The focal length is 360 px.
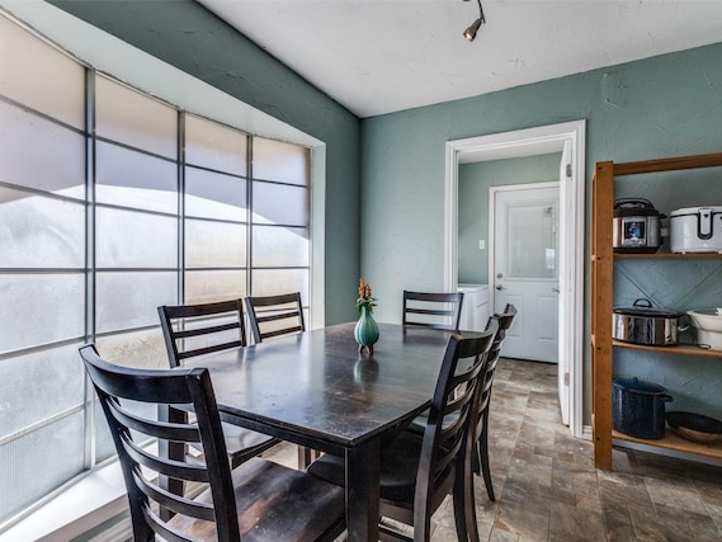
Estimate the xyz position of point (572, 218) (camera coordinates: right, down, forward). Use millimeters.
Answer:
(1490, -365, 2471)

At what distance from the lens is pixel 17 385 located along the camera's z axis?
1.45 m

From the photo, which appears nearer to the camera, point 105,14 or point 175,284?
point 105,14

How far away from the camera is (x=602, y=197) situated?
2.06m

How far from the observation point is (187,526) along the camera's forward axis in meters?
1.00

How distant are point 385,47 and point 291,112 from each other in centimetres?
78

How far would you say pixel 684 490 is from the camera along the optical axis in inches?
72.3

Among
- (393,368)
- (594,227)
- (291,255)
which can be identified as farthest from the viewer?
(291,255)

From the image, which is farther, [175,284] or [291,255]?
[291,255]

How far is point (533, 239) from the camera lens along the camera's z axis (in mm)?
4254

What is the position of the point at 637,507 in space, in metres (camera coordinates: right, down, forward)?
(1.35, 1.15, 1.71)

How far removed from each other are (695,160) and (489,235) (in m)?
2.58

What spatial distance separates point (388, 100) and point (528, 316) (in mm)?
2929

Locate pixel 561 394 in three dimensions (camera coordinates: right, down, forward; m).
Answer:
(1.60, 0.98, 2.80)

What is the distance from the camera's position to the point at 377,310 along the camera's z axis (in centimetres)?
336

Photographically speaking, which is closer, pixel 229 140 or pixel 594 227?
pixel 594 227

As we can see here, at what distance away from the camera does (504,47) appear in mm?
2224

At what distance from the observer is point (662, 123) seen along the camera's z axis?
2.24m

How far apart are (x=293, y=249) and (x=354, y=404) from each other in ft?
6.93

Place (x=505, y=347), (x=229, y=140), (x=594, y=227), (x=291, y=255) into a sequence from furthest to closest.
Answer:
(x=505, y=347) > (x=291, y=255) > (x=229, y=140) > (x=594, y=227)

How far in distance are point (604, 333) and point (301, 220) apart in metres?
2.32

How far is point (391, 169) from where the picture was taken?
3268 millimetres

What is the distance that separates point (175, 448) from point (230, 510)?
56cm
